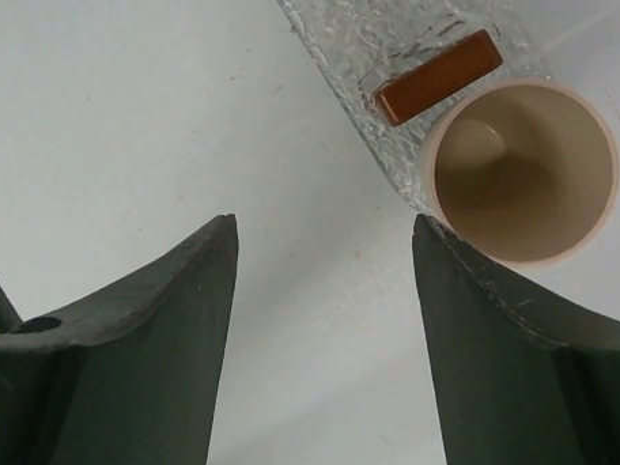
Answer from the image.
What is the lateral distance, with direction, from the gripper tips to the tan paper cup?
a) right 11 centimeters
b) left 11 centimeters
a
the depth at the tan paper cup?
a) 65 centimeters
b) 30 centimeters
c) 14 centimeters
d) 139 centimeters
b
